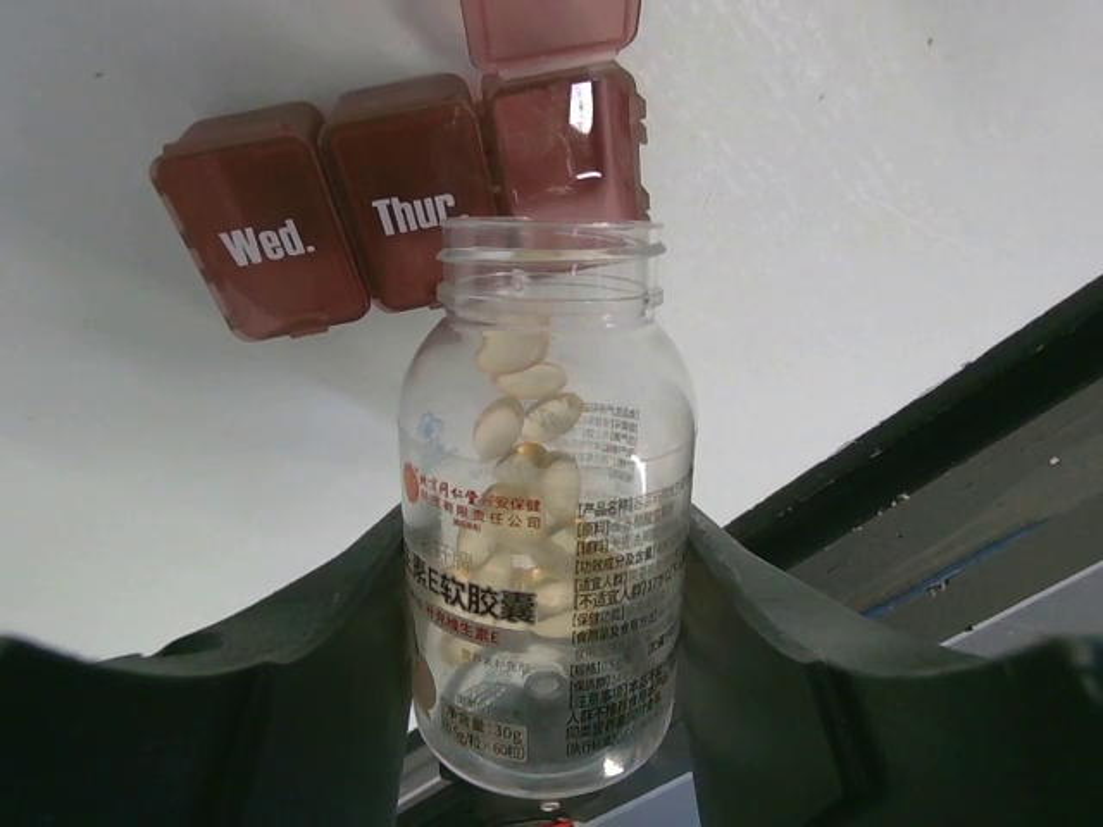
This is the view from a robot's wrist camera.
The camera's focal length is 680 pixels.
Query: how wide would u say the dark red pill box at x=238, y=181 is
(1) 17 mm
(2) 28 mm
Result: (2) 28 mm
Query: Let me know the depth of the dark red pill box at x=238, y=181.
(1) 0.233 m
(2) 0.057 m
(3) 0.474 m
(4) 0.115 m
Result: (4) 0.115 m
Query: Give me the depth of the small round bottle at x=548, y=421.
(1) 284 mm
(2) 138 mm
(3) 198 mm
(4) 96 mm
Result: (4) 96 mm
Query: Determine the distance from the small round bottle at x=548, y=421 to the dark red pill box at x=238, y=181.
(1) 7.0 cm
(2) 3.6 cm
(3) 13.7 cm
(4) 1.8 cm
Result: (1) 7.0 cm
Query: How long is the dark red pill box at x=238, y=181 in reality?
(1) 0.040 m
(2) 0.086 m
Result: (1) 0.040 m
